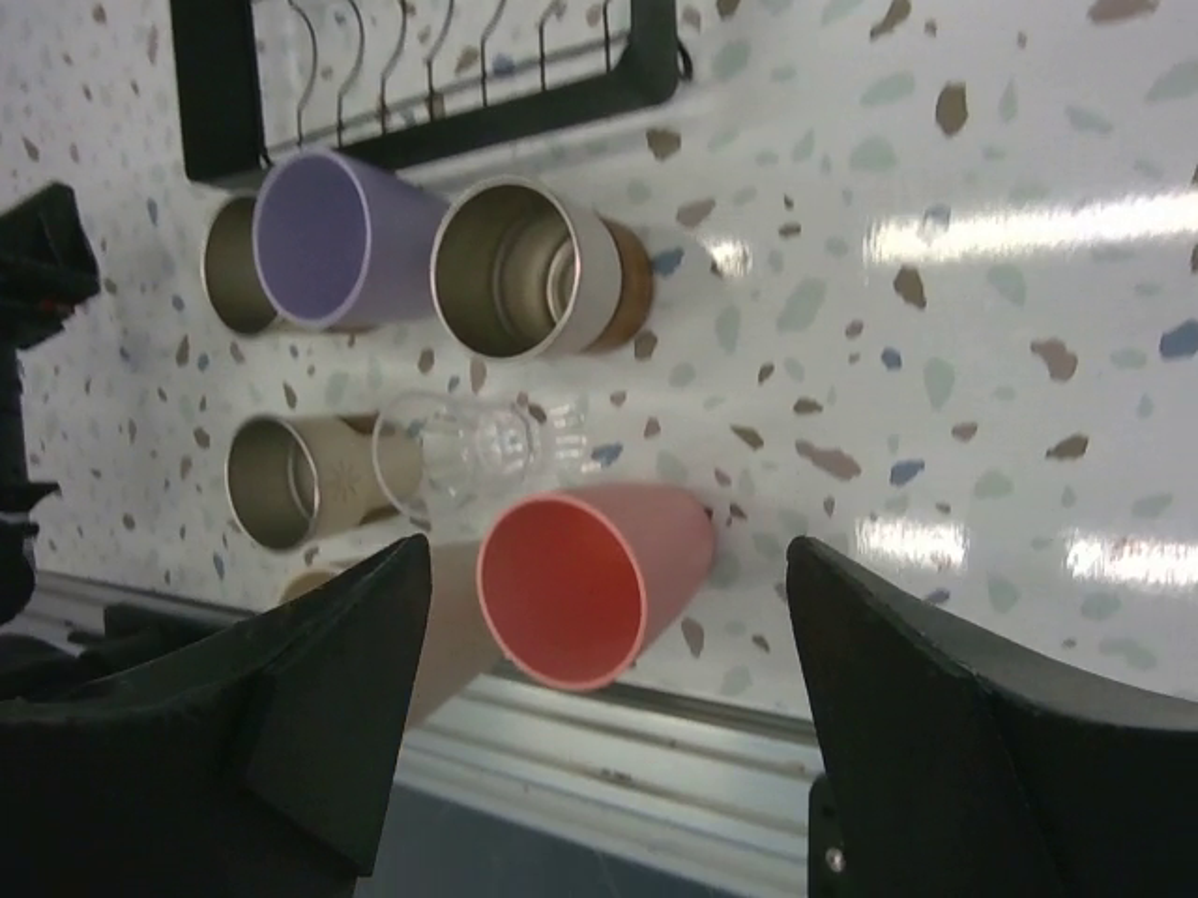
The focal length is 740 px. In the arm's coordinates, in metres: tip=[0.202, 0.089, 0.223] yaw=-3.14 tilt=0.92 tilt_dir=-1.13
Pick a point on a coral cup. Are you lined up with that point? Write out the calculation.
Coral cup: pixel (571, 590)
Where the gripper would land if it went straight down: (841, 471)
Gap right in the image ≈ -0.107 m
Gap up in the image ≈ -0.055 m
Image right, in the arm's axes = (cos(yaw), sin(yaw)) = (cos(-3.14), sin(-3.14)) = (-1.000, -0.002)
Image up, in the arm's axes = (-sin(yaw), cos(yaw)) = (0.002, -1.000)
Move = gap right × image right + gap up × image up = -0.107 × (-1.000, -0.002) + (-0.055) × (0.002, -1.000) = (0.107, 0.055) m
Goal = tip + move = (0.202, 0.089) + (0.107, 0.055) = (0.309, 0.144) m
Distance to move = √(0.107² + 0.055²) = 0.120 m
Lined up (within 0.02 m)? 0.120 ≥ 0.02, so no
